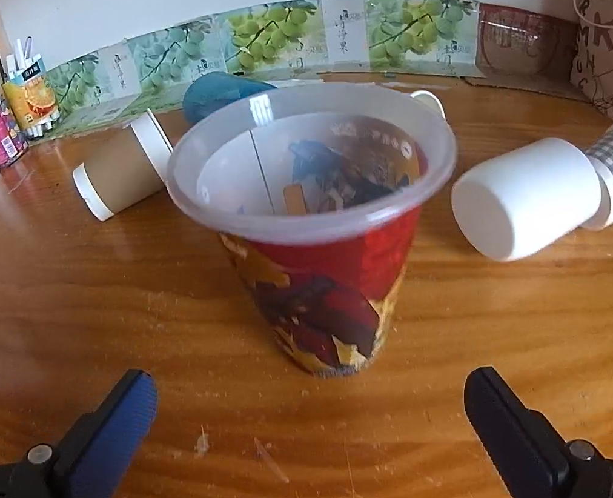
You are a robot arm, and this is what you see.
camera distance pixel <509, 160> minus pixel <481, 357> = 2.6cm
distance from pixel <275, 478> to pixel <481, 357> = 11.5cm
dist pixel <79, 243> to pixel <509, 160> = 32.7cm
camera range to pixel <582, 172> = 18.3cm
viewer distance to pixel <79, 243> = 27.7cm
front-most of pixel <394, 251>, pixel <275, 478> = pixel <394, 251>
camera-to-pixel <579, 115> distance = 34.4cm
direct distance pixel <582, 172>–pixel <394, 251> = 17.1cm
